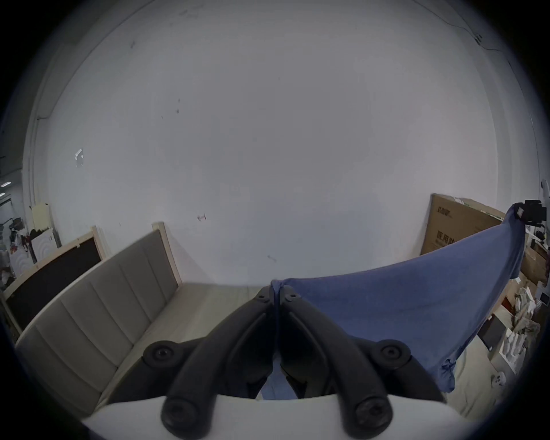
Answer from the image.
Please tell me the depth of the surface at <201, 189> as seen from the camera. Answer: 70 centimeters
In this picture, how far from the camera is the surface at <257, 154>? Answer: 64 centimeters
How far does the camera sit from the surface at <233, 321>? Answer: 7 centimeters
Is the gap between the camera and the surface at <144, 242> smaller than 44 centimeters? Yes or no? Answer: No
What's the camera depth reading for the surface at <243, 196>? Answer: 70 centimeters
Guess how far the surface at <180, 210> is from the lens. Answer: 74 centimeters
